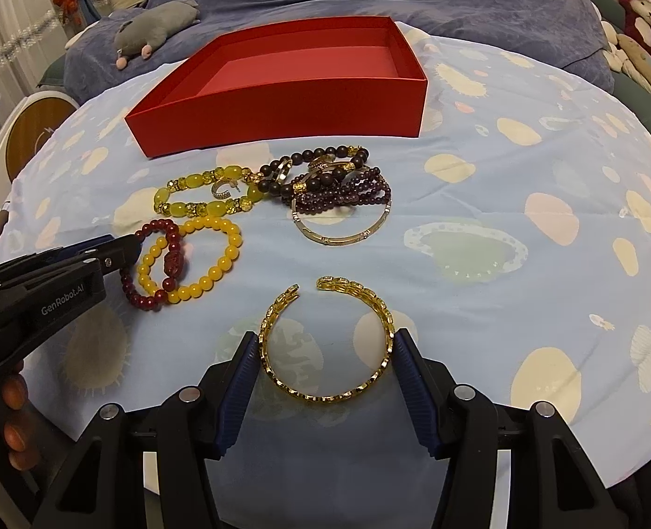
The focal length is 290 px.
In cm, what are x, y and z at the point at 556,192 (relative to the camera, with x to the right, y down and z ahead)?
(17.0, -5.4, 15.9)

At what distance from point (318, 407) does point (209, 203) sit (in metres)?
0.135

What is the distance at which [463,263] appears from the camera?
0.139 m

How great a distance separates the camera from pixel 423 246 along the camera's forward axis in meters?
0.146

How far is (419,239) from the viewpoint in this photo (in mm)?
149

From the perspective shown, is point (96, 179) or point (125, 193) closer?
point (125, 193)

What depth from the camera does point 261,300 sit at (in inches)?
5.51

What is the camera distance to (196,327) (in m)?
0.135

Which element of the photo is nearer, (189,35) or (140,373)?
(140,373)

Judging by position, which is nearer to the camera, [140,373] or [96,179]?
[140,373]

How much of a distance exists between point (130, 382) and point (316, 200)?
0.147m

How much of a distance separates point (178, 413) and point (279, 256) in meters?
0.100

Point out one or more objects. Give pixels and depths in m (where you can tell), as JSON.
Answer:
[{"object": "open gold chain bangle", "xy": [325, 340]}, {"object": "empty red box", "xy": [288, 88], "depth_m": 0.166}, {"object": "yellow-green bracelet", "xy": [194, 186]}, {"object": "orange bead bracelet", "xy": [213, 251]}, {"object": "dark red bead bracelet", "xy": [149, 259]}]

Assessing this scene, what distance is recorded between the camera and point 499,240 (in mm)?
143

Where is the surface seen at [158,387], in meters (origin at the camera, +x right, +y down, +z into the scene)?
(-0.085, 0.062, 0.120)

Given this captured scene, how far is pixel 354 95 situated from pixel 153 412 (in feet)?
0.653

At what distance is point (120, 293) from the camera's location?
0.493 ft

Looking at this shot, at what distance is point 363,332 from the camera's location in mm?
127
